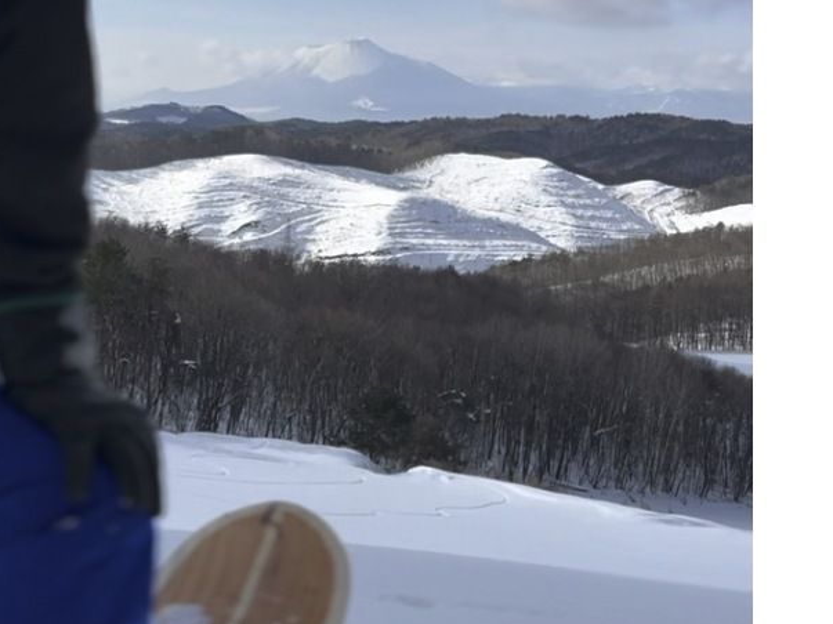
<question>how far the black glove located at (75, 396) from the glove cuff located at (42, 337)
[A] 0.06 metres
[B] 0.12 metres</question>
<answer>[A]</answer>
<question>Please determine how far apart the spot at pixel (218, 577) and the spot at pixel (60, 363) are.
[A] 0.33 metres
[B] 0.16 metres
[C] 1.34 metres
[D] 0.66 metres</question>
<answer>[A]</answer>
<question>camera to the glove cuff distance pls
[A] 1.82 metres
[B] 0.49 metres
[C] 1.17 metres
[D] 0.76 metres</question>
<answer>[A]</answer>
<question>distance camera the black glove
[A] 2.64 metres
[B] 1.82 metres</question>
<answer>[B]</answer>
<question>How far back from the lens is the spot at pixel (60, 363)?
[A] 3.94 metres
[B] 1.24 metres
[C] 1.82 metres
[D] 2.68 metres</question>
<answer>[C]</answer>
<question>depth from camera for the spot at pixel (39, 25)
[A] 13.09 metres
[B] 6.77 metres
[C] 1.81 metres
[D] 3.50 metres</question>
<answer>[C]</answer>
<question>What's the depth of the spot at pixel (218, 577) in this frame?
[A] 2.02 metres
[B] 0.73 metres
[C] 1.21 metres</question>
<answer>[A]</answer>
